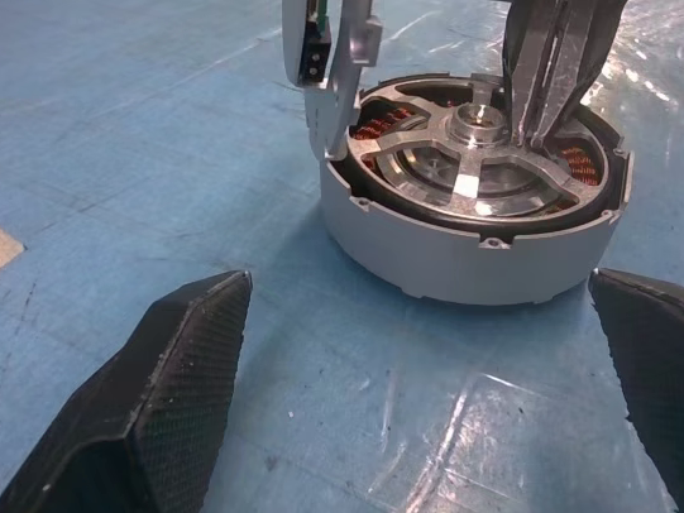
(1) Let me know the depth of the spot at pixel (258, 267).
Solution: roughly 149 mm
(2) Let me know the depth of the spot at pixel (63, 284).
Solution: roughly 144 mm
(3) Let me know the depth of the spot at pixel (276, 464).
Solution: roughly 108 mm
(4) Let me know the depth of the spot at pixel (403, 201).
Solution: roughly 124 mm
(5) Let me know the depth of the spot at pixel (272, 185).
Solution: roughly 180 mm
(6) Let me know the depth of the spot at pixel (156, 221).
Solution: roughly 165 mm
